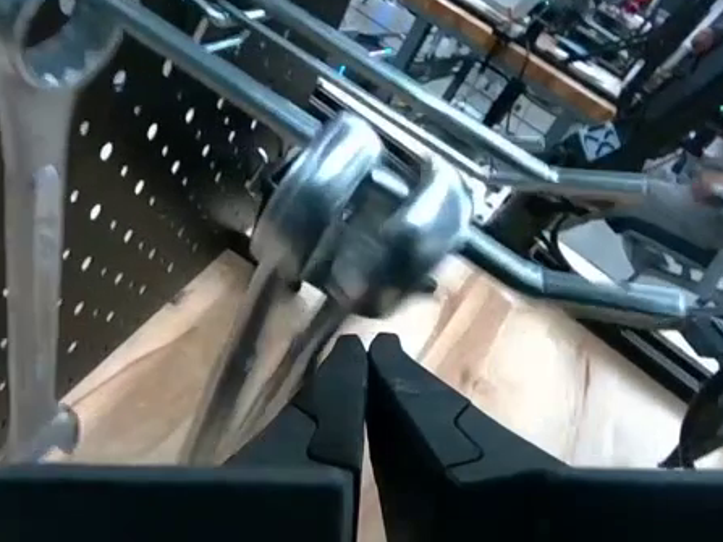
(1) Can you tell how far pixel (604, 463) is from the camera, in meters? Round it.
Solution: About 0.45 m from the camera.
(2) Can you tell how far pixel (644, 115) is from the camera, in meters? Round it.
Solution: About 0.52 m from the camera.
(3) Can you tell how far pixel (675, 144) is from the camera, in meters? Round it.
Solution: About 0.51 m from the camera.
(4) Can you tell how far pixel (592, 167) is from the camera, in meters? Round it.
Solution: About 0.55 m from the camera.
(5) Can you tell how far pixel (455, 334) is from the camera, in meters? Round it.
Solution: About 0.48 m from the camera.
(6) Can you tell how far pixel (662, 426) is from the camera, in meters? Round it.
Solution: About 0.53 m from the camera.
